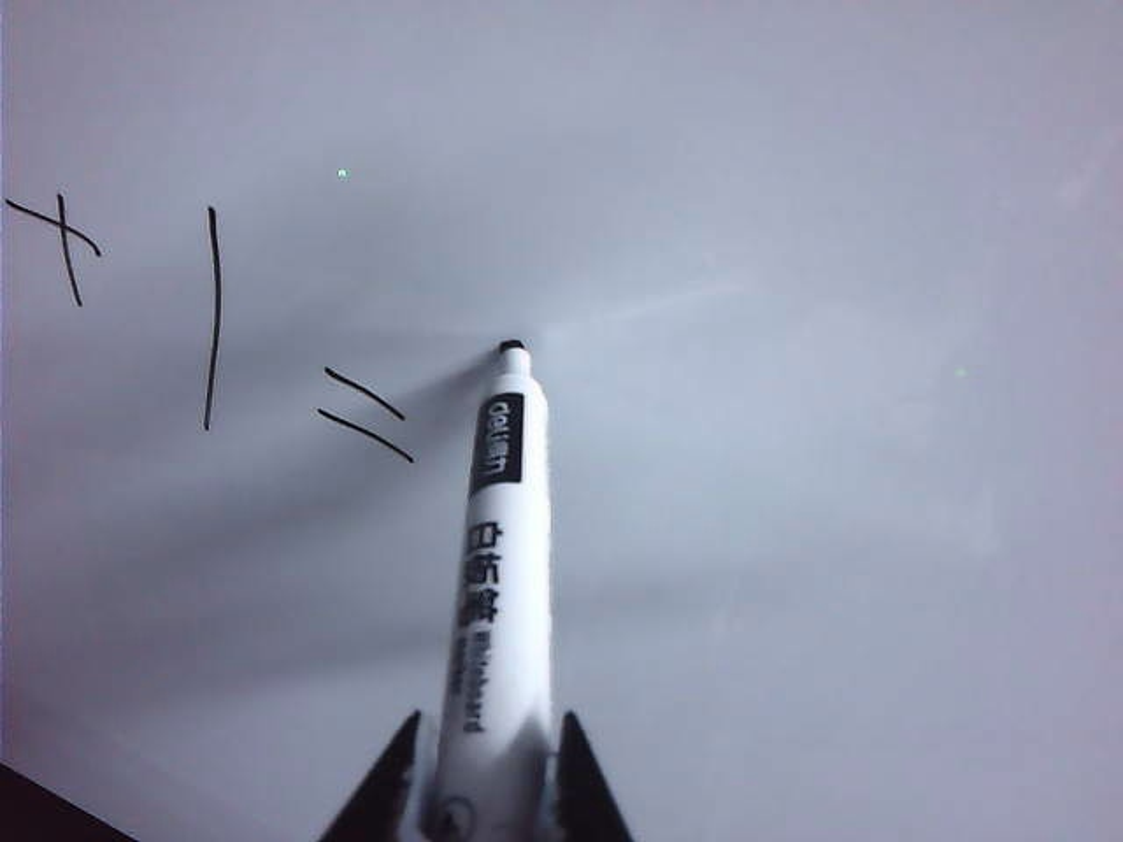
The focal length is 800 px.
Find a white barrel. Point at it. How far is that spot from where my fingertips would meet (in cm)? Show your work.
Where the fingertips would meet: pixel (496, 729), depth: about 9.6 cm
White barrel: pixel (493, 749), depth: about 8.9 cm
Forward = object depth - fingertip depth = 8.9 - 9.6 = -0.7 cm
Right of the fingertips: about 0.0 cm
Down from the fingertips: about 0.0 cm
Straight-line distance = sqrt(forward^2 + right^2 + down^2) = sqrt((-0.7)^2 + 0.0^2 + 0.0^2) = 0.7 cm
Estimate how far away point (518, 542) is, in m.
0.127
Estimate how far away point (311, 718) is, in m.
0.295
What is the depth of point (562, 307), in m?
0.183
